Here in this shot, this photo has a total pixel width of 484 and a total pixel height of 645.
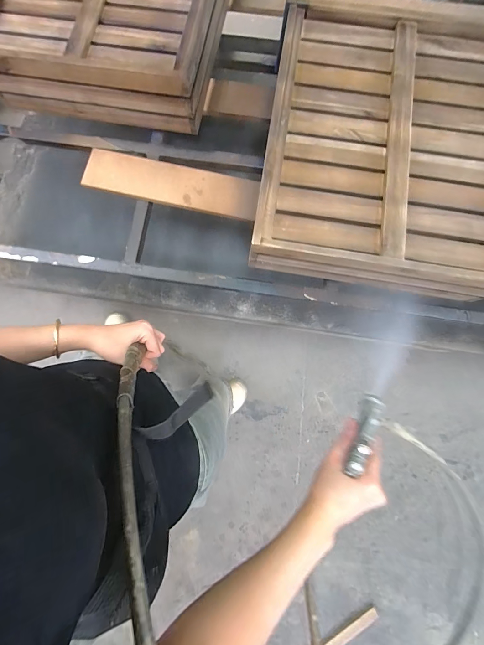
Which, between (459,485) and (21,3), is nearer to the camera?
(21,3)

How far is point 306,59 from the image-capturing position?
615 millimetres

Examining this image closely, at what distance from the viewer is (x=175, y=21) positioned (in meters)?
0.620

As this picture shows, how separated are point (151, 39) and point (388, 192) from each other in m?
0.634

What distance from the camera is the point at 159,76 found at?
1.927 ft

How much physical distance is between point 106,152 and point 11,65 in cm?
25.8

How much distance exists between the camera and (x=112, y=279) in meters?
0.931

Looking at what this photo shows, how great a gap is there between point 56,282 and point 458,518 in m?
1.605

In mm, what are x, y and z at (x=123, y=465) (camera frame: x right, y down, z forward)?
(-104, 120, 282)

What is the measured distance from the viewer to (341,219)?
1.922ft

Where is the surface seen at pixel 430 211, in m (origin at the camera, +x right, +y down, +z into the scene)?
(0.371, -0.226, 0.599)

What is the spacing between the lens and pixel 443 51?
63.0 cm

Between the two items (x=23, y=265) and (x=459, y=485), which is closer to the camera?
(x=23, y=265)

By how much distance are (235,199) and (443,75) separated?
20.69 inches

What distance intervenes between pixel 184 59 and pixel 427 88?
0.529 m

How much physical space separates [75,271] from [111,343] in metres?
0.676

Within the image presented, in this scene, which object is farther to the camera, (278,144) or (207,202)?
(207,202)

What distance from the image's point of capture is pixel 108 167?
729 mm

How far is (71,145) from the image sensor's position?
2.523ft

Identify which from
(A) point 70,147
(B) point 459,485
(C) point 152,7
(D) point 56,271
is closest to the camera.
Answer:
(C) point 152,7

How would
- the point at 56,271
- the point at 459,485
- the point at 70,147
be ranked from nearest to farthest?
1. the point at 70,147
2. the point at 56,271
3. the point at 459,485

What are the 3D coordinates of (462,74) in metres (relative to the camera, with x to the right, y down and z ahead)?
(0.481, -0.549, 0.625)

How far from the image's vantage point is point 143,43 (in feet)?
2.016
